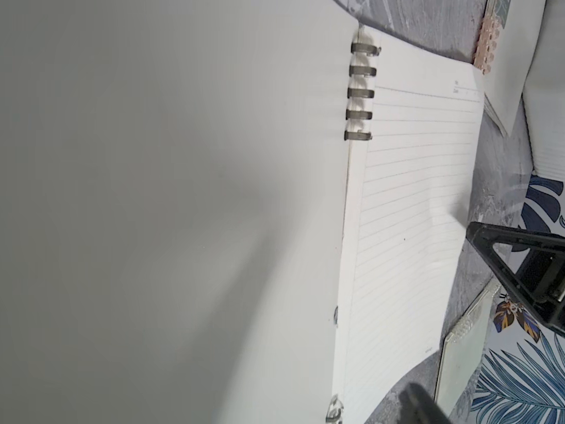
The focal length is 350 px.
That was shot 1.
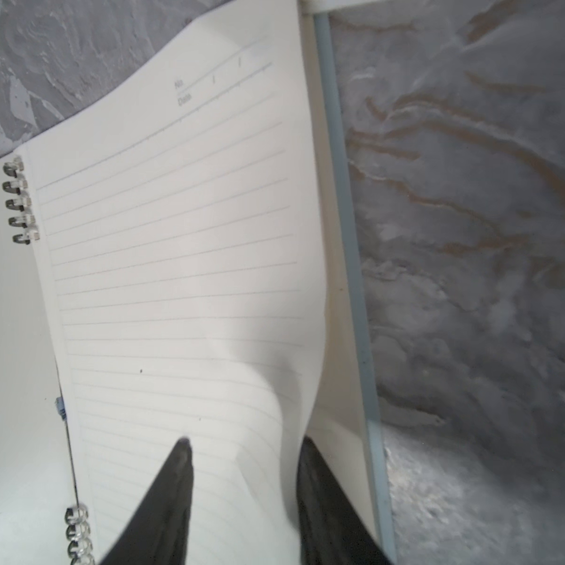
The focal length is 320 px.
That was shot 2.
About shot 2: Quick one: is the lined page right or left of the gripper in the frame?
left
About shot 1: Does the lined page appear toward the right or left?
right
